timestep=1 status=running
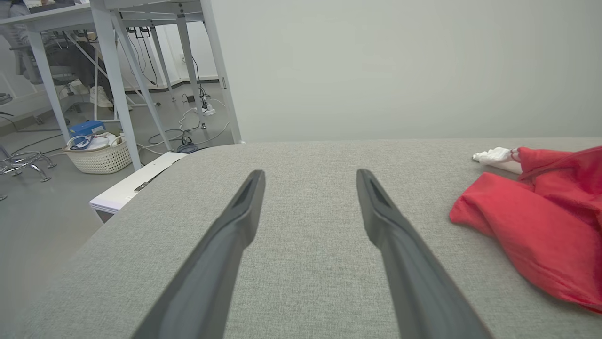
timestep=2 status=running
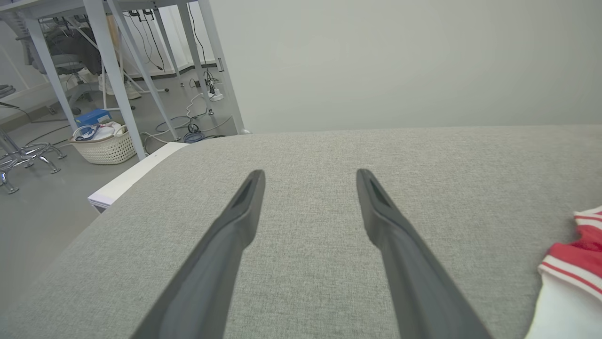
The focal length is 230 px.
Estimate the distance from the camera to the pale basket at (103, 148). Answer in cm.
111.8 cm.
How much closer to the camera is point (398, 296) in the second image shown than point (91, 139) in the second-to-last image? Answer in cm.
115.2 cm.
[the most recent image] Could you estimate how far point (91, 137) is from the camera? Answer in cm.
114.5 cm.
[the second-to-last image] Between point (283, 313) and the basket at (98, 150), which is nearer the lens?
Point (283, 313).
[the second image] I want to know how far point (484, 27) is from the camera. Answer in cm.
46.0 cm.
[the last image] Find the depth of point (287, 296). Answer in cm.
17.7 cm.
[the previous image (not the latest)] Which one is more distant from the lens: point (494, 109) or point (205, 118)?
Point (205, 118).
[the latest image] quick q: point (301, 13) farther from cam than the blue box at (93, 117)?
No.
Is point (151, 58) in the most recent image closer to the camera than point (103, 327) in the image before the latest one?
No.
